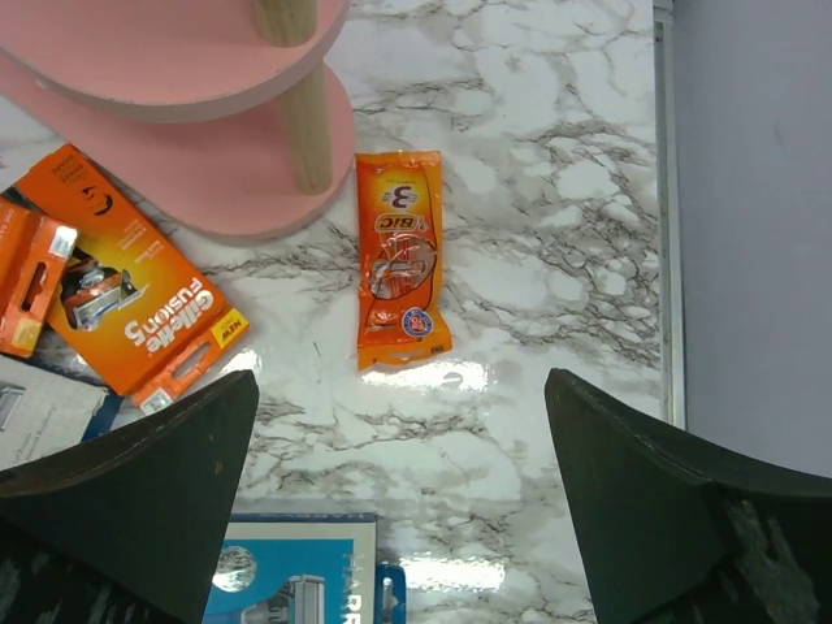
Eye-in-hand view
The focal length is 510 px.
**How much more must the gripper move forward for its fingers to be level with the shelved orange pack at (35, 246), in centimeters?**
18.2 centimeters

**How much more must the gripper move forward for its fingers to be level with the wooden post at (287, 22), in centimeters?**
16.3 centimeters

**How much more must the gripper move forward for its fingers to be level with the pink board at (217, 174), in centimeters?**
25.5 centimeters

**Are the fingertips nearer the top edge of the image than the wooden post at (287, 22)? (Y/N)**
N

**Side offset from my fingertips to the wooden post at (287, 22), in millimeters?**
left by 51 millimeters

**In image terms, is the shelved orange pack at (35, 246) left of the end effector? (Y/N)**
Y

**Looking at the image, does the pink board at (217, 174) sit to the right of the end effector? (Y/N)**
N

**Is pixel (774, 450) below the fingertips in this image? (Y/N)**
Y

